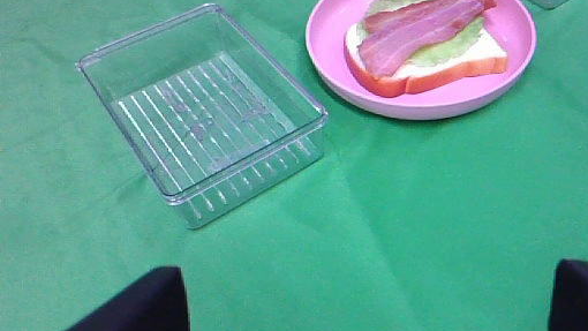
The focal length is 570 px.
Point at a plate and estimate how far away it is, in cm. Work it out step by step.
Position in the image: (344, 5)
Edges: (307, 41), (535, 41)
Apparent span = 535 - 307 = 228 px
Physical span: about 20.7 cm
Distance from the camera = focal length * physical span / apparent span = 570 * 20.7 / 228 = 51.8 cm
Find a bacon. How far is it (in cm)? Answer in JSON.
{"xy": [385, 49], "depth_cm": 51.0}
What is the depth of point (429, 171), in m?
0.455
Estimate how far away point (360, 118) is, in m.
0.496
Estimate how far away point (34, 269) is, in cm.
40.8
